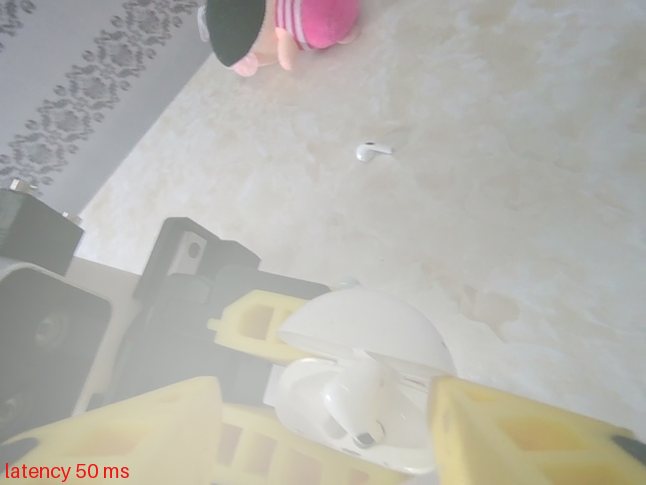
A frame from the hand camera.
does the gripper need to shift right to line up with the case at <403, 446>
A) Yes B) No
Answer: A
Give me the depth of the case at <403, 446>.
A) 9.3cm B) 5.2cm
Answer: A
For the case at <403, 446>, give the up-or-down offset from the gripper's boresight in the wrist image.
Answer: down by 1.0cm
